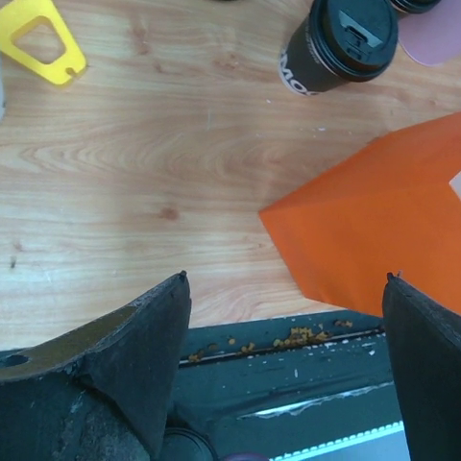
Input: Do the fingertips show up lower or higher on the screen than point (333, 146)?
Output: Lower.
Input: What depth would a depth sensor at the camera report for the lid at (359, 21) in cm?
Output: About 36.2 centimeters.
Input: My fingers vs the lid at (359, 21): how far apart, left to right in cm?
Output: Right 6.2 centimeters.
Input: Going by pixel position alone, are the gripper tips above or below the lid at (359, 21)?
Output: Below.
